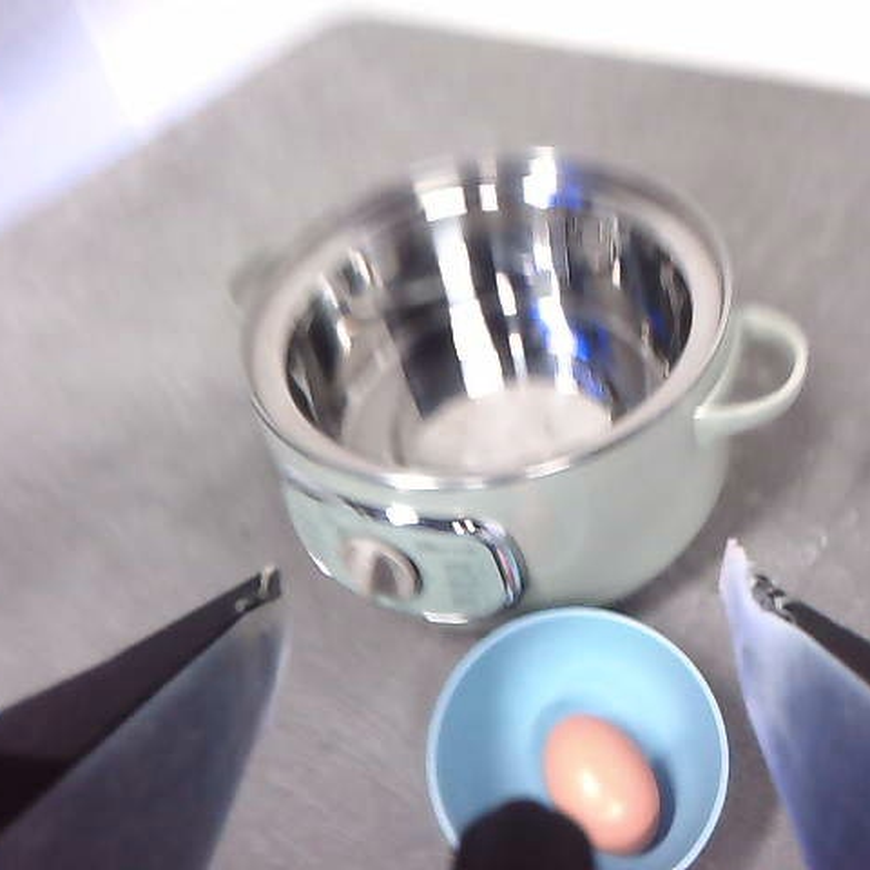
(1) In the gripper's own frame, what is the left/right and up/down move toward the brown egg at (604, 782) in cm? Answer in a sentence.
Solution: To face the brown egg at (604, 782) head-on, the hand should translate 3.8 centimeters right and 18.2 centimeters down.
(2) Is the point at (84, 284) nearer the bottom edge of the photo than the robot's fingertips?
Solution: No.
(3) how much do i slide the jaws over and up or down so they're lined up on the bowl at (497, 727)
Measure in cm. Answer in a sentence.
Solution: Lining the jaws up with the bowl at (497, 727) requires a translation of 0.6 centimeters left and 18.5 centimeters down.
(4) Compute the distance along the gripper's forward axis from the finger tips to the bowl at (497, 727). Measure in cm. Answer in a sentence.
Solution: The bowl at (497, 727) lies ahead of the gripper tips, along the gripper axis, by 18.1 centimeters.
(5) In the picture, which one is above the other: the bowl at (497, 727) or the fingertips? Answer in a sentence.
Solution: The fingertips appear above the bowl at (497, 727) in the picture.
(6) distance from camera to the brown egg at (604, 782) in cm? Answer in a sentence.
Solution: The brown egg at (604, 782) sits 33.4 centimeters from the camera.
